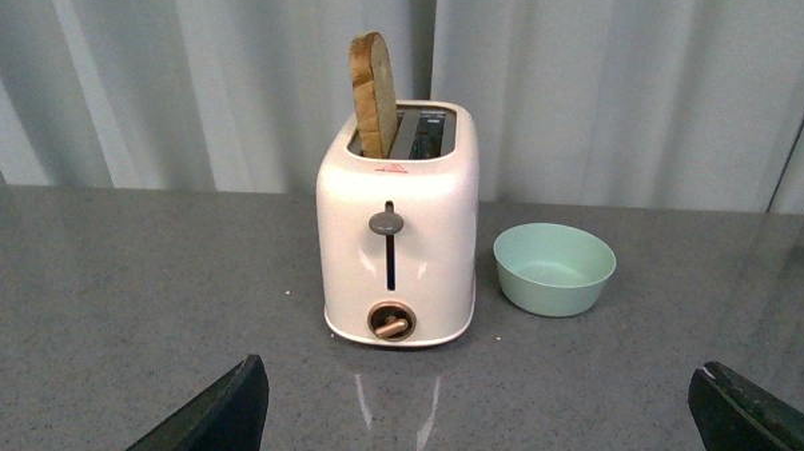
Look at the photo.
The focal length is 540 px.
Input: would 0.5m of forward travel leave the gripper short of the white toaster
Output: no
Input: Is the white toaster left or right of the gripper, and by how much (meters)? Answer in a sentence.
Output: The left/right displacement of the white toaster relative to the tool tip is 0.03m to the left.
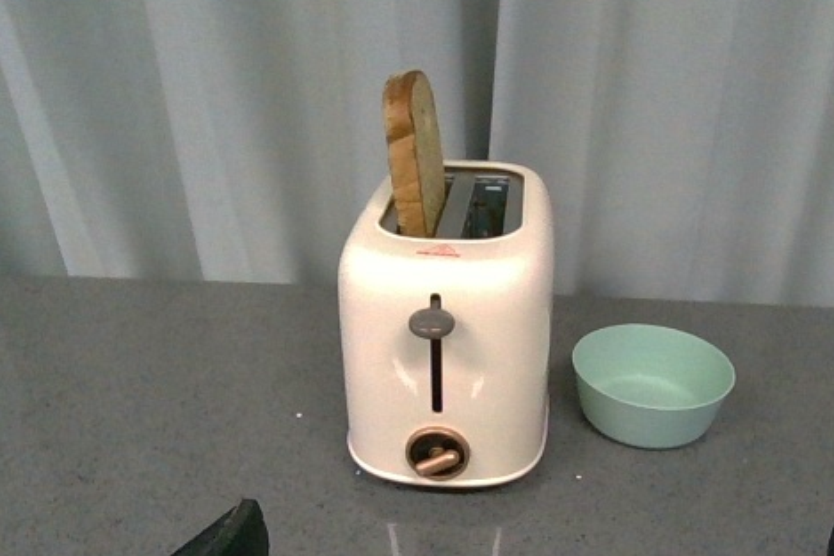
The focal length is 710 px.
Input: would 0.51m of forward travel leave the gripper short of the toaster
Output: no
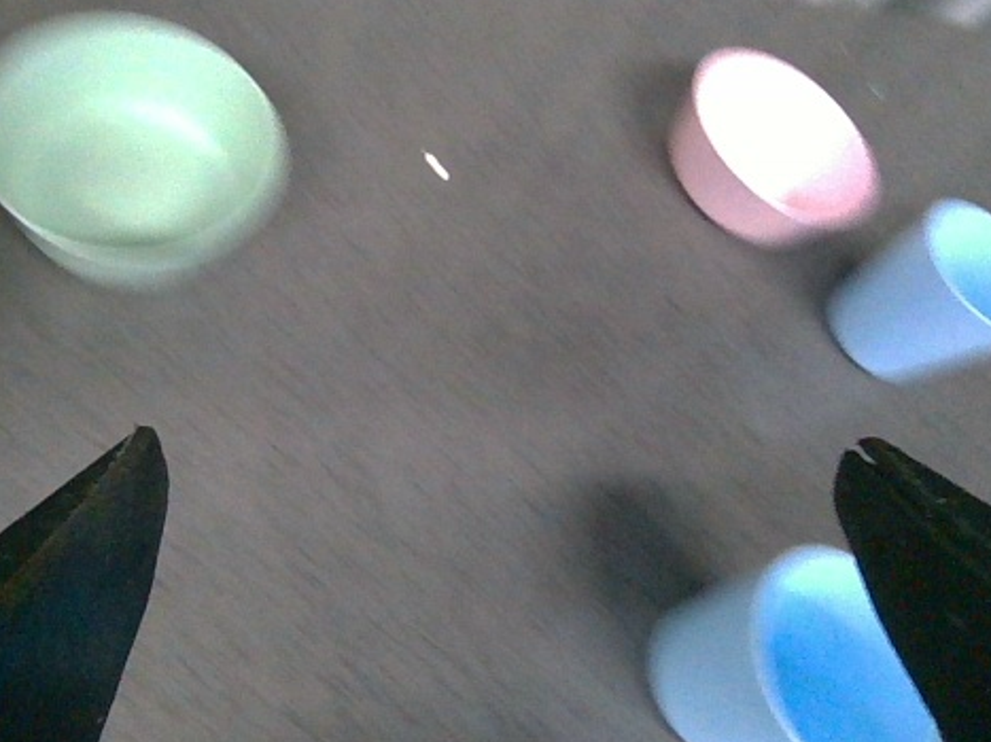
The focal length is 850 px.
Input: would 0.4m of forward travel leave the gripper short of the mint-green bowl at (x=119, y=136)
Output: no
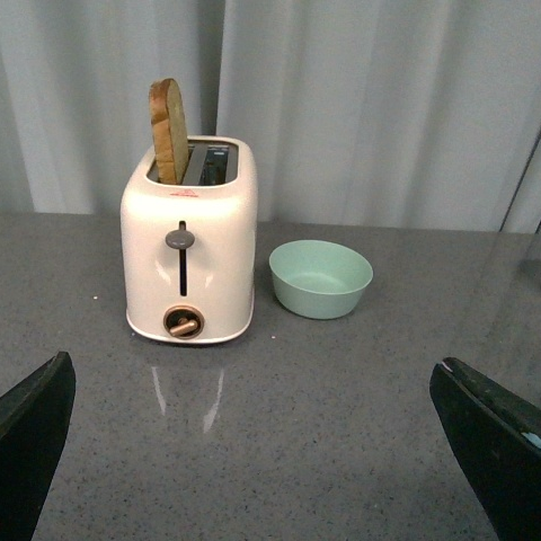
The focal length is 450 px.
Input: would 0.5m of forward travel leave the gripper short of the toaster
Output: no
